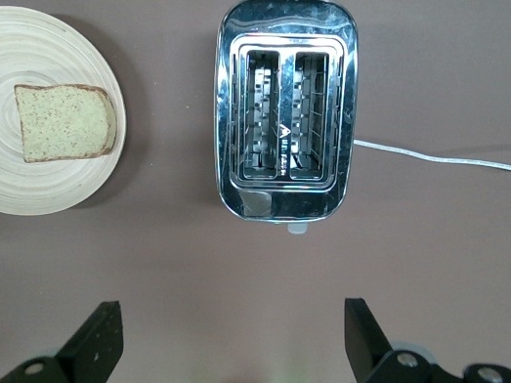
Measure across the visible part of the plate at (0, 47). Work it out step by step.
Real size: about 30.3 cm
Edge pixels: (34, 10), (34, 214)
Size in the image = 214 - 10 = 204 px
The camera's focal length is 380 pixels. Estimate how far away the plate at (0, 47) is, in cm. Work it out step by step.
Depth = focal length * real size / size in the image = 380 * 30.3 / 204 = 56.4 cm
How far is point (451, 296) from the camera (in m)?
0.65
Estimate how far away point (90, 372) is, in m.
0.12
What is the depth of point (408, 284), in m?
0.65
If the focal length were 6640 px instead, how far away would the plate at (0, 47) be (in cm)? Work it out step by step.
Depth = focal length * real size / size in the image = 6640 * 30.3 / 204 = 986.2 cm
